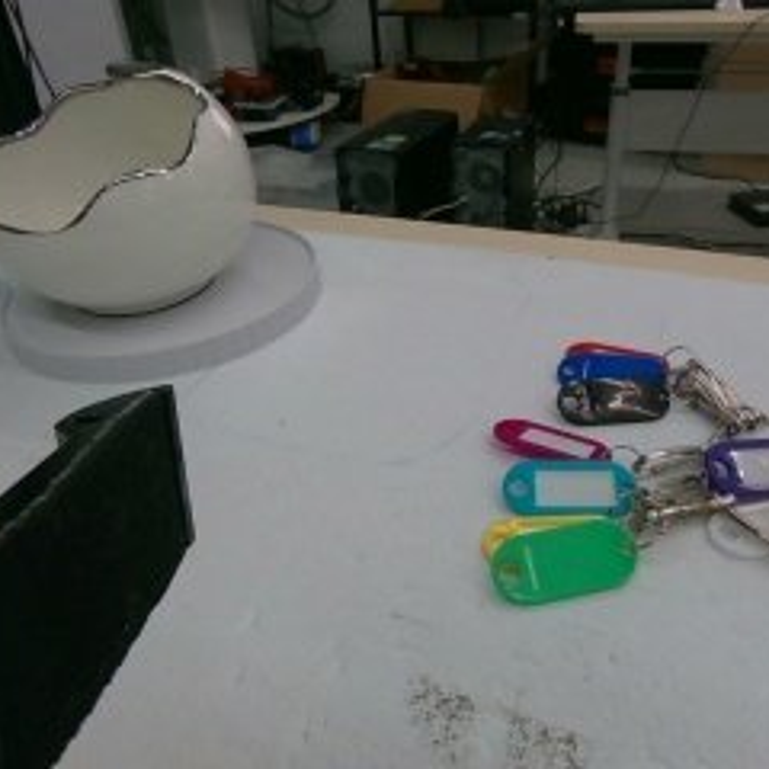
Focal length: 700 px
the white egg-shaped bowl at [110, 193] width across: 12.3 centimetres
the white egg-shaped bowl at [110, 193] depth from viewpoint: 29.1 centimetres
